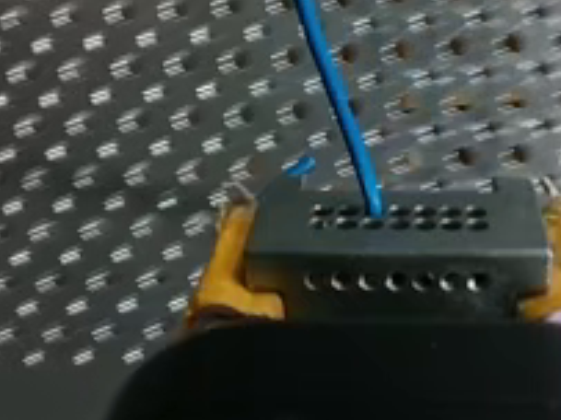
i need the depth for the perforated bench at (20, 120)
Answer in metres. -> 0.334
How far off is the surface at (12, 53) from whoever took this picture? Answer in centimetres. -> 32.9
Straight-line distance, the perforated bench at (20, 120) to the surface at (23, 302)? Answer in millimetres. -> 72
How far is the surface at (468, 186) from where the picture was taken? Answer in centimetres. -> 29.9
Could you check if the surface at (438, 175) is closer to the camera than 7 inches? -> no
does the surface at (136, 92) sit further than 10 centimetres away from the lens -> yes
